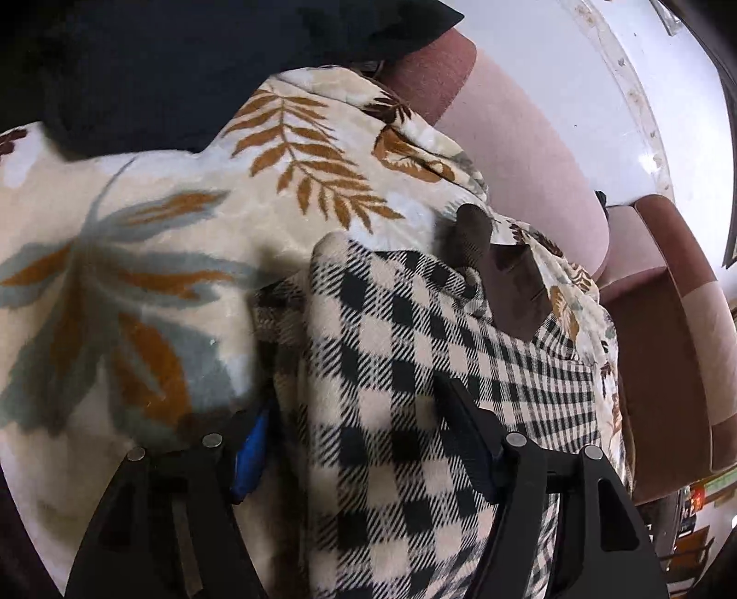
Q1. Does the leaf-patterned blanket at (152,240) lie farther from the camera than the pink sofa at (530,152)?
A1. No

